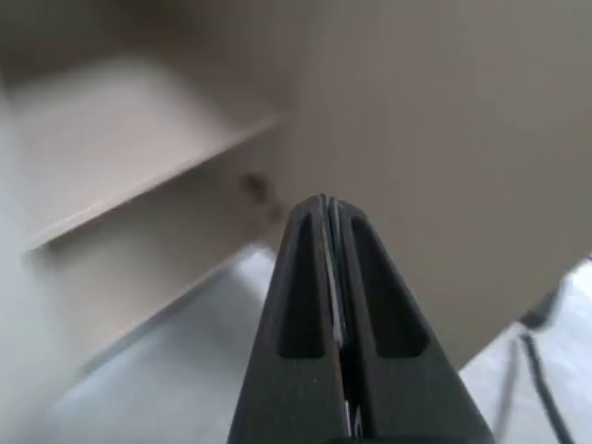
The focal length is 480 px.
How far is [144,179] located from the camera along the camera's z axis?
1.696 ft

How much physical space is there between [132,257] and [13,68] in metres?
0.308

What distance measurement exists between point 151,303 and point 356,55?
1.495ft

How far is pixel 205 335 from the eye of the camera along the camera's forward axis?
83.7 cm

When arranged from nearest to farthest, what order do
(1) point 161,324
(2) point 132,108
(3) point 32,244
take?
(3) point 32,244
(2) point 132,108
(1) point 161,324

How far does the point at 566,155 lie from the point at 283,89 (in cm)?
34.7

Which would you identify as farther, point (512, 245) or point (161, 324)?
point (161, 324)

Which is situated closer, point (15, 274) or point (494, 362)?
point (15, 274)

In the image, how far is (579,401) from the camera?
857mm

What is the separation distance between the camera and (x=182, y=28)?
70.4cm

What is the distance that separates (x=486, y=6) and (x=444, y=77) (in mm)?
78

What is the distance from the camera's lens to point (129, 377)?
761mm

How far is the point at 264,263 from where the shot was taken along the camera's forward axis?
3.104 feet

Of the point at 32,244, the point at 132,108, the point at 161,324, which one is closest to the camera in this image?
the point at 32,244

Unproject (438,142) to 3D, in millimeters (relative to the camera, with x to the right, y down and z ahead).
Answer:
(162, -90, 539)

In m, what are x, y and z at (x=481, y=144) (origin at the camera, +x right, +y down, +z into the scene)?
(0.198, -0.083, 0.508)

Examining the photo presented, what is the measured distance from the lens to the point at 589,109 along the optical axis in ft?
1.383

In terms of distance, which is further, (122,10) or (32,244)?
(122,10)

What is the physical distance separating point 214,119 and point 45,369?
0.368 metres

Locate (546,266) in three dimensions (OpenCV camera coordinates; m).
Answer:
(0.273, 0.048, 0.512)

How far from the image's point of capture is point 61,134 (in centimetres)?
53.0

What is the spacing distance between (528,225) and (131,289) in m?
0.549

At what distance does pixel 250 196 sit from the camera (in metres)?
0.797
